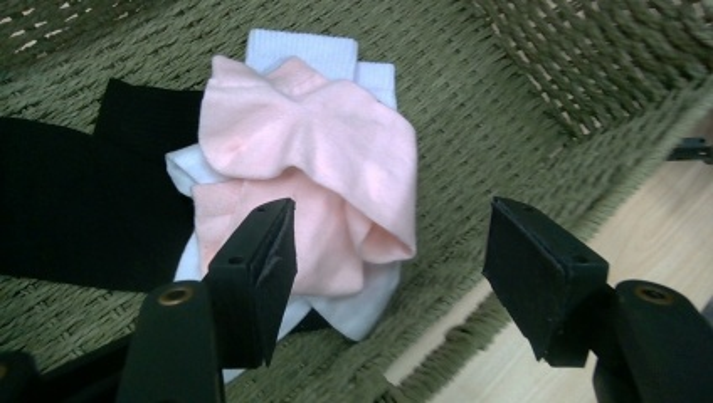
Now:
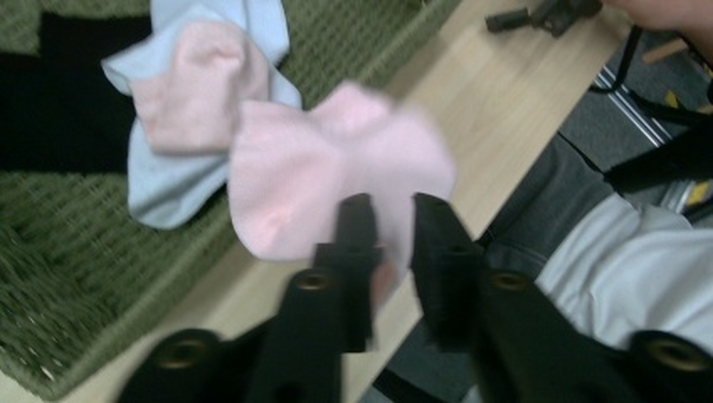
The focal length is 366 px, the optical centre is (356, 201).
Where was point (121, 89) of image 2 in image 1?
[182, 190]
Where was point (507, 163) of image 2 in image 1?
hidden
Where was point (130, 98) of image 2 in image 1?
[190, 202]
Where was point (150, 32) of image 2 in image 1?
hidden
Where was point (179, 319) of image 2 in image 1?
out of view
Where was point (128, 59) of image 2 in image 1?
[197, 157]
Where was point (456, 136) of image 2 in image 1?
hidden
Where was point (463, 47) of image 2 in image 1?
hidden
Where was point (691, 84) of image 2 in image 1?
out of view
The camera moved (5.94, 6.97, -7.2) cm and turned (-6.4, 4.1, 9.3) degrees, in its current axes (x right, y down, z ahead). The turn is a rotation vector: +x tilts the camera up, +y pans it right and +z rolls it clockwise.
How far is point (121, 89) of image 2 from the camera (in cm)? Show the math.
Same point in image 1: (182, 190)
Lens distortion: small
Without the rotation = (182, 190) rotated by (6.4, -4.1, -9.3) degrees = (145, 180)
Shift in y = 180 - 89 = 91 px
Pixels from centre = 180 - 201 = -21 px
Depth = (focal length * move down - pixels from centre * move ahead) / shift = (366 * 6.97 - (-21) * (-7.2)) / 91 = (2551.02 - 151.2) / 91 = 2399.82 / 91 = 26.4 cm
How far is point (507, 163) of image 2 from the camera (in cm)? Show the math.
Same point in image 1: hidden, so can't triangulate
Depth by eye: about 36.9 cm
